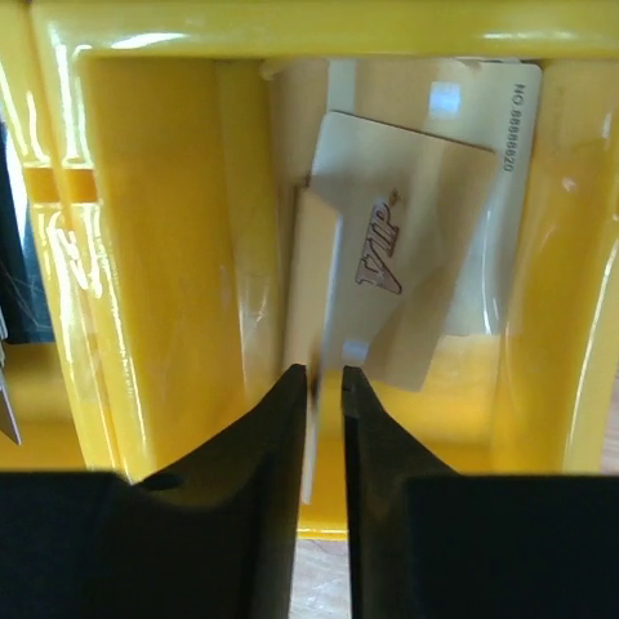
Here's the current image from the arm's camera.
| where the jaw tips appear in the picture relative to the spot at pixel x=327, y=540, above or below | above |
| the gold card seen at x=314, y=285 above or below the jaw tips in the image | above |
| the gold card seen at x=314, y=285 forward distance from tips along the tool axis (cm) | 3.3 |
